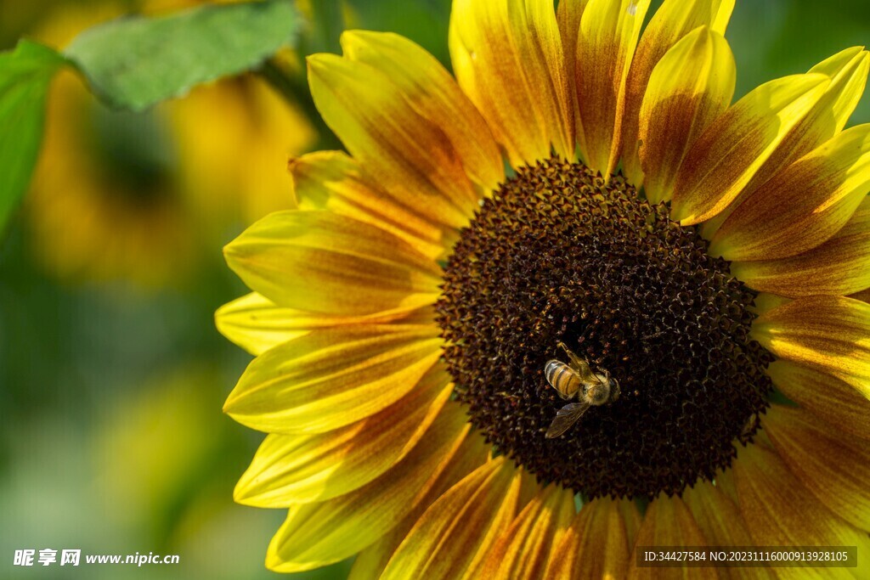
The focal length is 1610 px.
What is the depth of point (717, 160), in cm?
27.4
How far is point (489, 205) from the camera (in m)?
0.304
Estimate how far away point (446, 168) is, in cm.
30.4
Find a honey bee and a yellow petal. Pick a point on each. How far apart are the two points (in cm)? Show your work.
Honey bee: pixel (578, 388), depth ≈ 27.7 cm
Yellow petal: pixel (331, 378), depth ≈ 30.1 cm
Offset across the image ≈ 4.4 cm
Depth offset = 30.1 − 27.7 = 2.4 cm
Total distance = √(offset across the image² + depth offset²) = √(4.4² + 2.4²) = 5.0 cm
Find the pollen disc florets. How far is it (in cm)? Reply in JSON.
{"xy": [609, 323], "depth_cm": 28.1}
